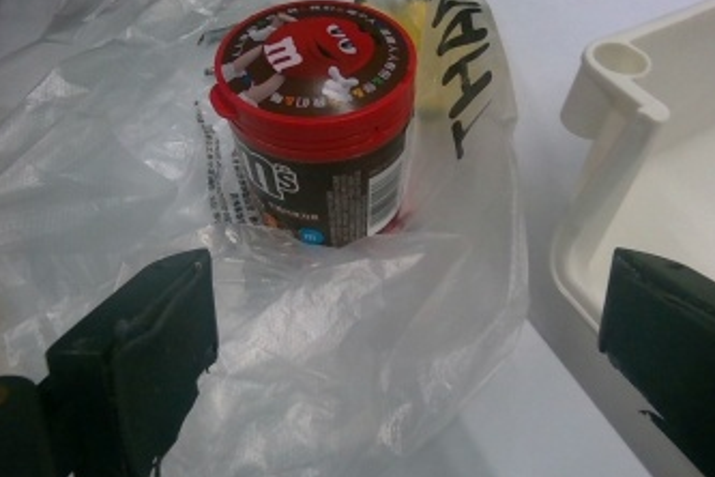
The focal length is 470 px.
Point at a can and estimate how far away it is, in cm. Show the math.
Location: (316, 59)
Edge pixels: (217, 109), (405, 131)
Size in the image = √((405 - 217)² + (131 - 109)²) = 189 px
Actual size ≈ 5.8 cm
Depth = focal length · actual size / size in the image = 470 · 5.8 / 189 = 14.4 cm
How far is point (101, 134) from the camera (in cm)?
17.1
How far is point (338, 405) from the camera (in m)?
0.127
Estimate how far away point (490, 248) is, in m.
0.151
